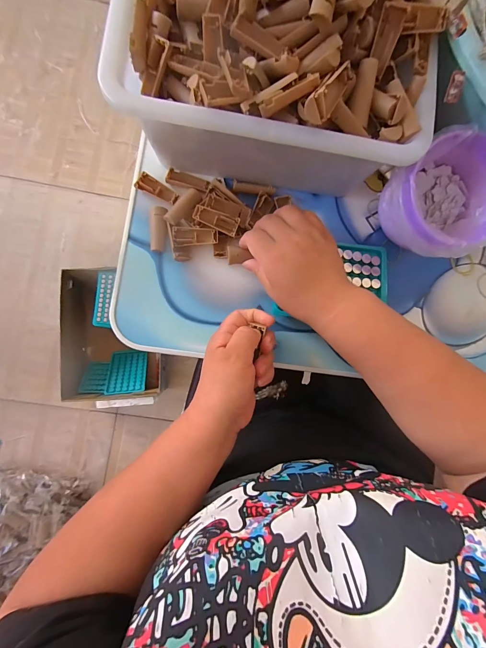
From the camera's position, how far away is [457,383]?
0.247 metres

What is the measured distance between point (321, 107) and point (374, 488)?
297 millimetres

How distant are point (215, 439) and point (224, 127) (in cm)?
26.3

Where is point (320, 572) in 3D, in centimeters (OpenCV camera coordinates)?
(4.8, 15.4, 18.6)

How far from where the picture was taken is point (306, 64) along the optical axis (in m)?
0.251

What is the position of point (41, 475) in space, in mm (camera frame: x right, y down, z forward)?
(-510, 385, 760)

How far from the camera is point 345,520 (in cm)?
20.7

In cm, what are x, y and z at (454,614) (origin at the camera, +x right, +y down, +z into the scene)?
(11.6, 16.0, 16.5)

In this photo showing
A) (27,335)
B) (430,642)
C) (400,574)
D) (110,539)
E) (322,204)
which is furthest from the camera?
(27,335)

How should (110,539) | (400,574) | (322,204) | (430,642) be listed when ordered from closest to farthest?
(430,642)
(400,574)
(110,539)
(322,204)

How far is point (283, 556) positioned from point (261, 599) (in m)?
0.025

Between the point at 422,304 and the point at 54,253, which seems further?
the point at 54,253

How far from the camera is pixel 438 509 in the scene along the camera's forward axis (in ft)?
0.667

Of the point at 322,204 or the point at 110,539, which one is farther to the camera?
the point at 322,204

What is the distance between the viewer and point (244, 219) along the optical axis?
0.345m

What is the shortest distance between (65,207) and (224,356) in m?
0.870

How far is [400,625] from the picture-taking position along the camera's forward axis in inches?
6.53

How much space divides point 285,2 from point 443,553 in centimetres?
41.0

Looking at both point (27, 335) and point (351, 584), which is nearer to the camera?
point (351, 584)

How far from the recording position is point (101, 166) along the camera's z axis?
0.890 m

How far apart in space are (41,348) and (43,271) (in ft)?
0.707

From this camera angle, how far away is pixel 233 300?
344 millimetres

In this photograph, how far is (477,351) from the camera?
373 millimetres
